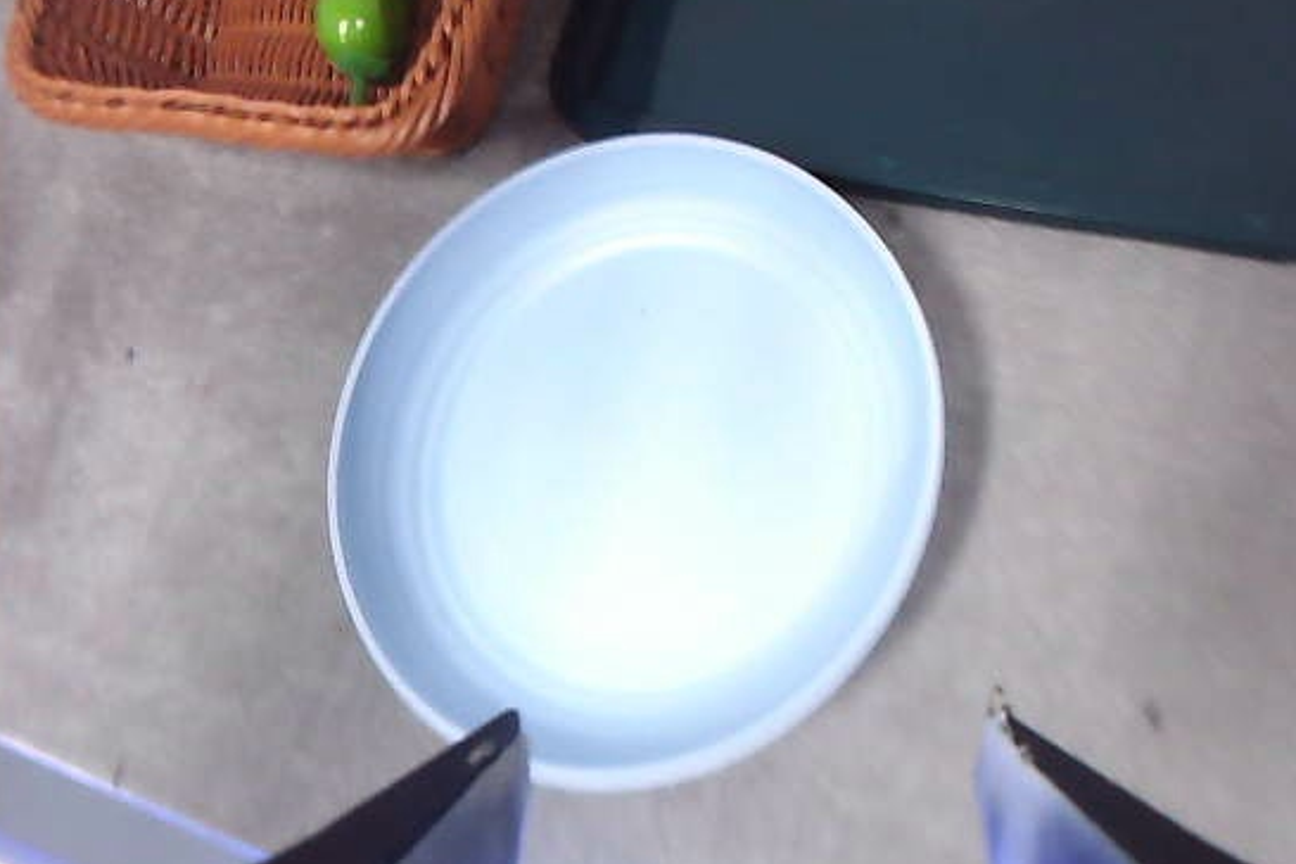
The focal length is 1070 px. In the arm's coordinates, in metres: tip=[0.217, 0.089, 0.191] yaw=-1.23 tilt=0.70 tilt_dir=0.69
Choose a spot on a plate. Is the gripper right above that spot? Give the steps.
Plate: pixel (637, 442)
Spot straight below the gripper: (922, 794)
Error right in the image ≈ -0.088 m
Error up in the image ≈ 0.111 m
Image right, in the arm's axes = (cos(yaw), sin(yaw)) = (cos(-1.23), sin(-1.23)) = (0.334, -0.942)
Image up, in the arm's axes = (-sin(yaw), cos(yaw)) = (0.942, 0.334)
Move = error right × image right + error up × image up = -0.088 × (0.334, -0.942) + 0.111 × (0.942, 0.334) = (0.075, 0.120) m
Goal = tip + move = (0.217, 0.089) + (0.075, 0.120) = (0.292, 0.209) m
Length of the move = √(0.075² + 0.120²) = 0.142 m
Lined up (within 0.02 m)? 0.142 ≥ 0.02, so no
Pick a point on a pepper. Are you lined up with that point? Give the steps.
Pepper: pixel (364, 3)
Spot straight below the gripper: (922, 794)
Error right in the image ≈ -0.174 m
Error up in the image ≈ 0.259 m
Image right, in the arm's axes = (cos(yaw), sin(yaw)) = (cos(-1.23), sin(-1.23)) = (0.334, -0.942)
Image up, in the arm's axes = (-sin(yaw), cos(yaw)) = (0.942, 0.334)
Move = error right × image right + error up × image up = -0.174 × (0.334, -0.942) + 0.259 × (0.942, 0.334) = (0.186, 0.250) m
Goal = tip + move = (0.217, 0.089) + (0.186, 0.250) = (0.403, 0.339) m
Length of the move = √(0.186² + 0.250²) = 0.312 m
Lined up (within 0.02 m)? 0.312 ≥ 0.02, so no
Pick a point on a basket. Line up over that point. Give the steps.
Basket: pixel (205, 51)
Spot straight below the gripper: (922, 794)
Error right in the image ≈ -0.272 m
Error up in the image ≈ 0.286 m
Image right, in the arm's axes = (cos(yaw), sin(yaw)) = (cos(-1.23), sin(-1.23)) = (0.334, -0.942)
Image up, in the arm's axes = (-sin(yaw), cos(yaw)) = (0.942, 0.334)
Move = error right × image right + error up × image up = -0.272 × (0.334, -0.942) + 0.286 × (0.942, 0.334) = (0.179, 0.352) m
Goal = tip + move = (0.217, 0.089) + (0.179, 0.352) = (0.396, 0.441) m
Length of the move = √(0.179² + 0.352²) = 0.395 m
Lined up already (within 0.02 m)? 0.395 ≥ 0.02, so no
